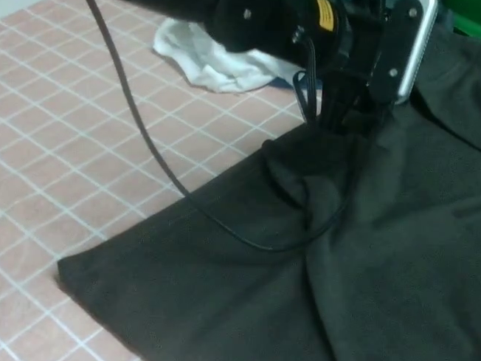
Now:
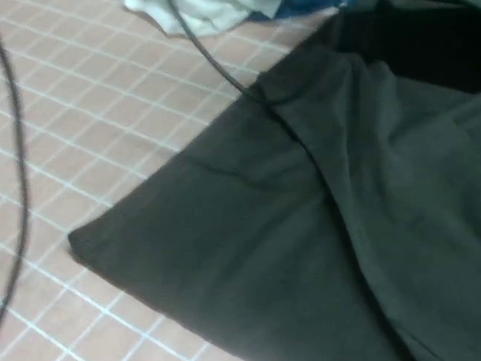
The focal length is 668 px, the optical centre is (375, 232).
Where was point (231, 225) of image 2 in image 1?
[222, 278]
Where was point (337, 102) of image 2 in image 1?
[345, 176]
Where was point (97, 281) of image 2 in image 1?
[78, 313]
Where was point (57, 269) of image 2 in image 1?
[40, 293]
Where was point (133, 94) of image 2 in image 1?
[148, 134]
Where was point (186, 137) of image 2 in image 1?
[192, 184]
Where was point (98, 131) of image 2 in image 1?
[106, 164]
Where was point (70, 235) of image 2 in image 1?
[60, 261]
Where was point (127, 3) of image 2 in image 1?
[157, 47]
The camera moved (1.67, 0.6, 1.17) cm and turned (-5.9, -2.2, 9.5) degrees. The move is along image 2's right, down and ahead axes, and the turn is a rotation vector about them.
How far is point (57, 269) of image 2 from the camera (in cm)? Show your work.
Match in image 1: (40, 293)
Lens distortion: small
Without the rotation = (40, 293) rotated by (5.9, 2.2, -9.5) degrees = (83, 275)
Disparity in x = 83 − 57 = 26 px
Pixels from centre = 83 − 375 = -292 px
Depth = (focal length × move right − pixels from centre × move ahead) / disparity = (668 × 1.67 − (-292) × 1.17) / 26 = (1115.56 − (-341.64)) / 26 = 1457.2 / 26 = 56.0 cm
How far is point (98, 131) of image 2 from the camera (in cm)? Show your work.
Match in image 1: (106, 164)
Lens distortion: small
Without the rotation = (106, 164) rotated by (5.9, 2.2, -9.5) degrees = (119, 139)
Disparity in x = 119 − 98 = 21 px
Pixels from centre = 119 − 375 = -256 px
Depth = (focal length × move right − pixels from centre × move ahead) / disparity = (668 × 1.67 − (-256) × 1.17) / 21 = (1115.56 − (-299.52)) / 21 = 1415.08 / 21 = 67.4 cm
